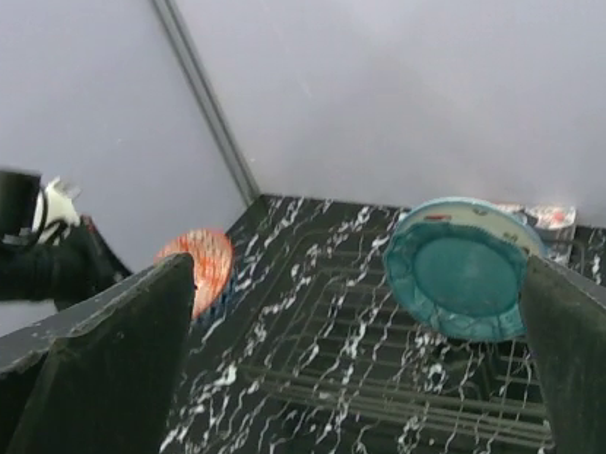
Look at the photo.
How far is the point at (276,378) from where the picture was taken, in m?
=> 0.83 m
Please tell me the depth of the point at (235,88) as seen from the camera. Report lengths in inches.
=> 42 in
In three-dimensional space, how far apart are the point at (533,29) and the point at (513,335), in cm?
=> 39 cm
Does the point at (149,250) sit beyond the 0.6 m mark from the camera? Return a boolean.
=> True
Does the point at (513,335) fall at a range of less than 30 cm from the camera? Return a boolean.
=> False
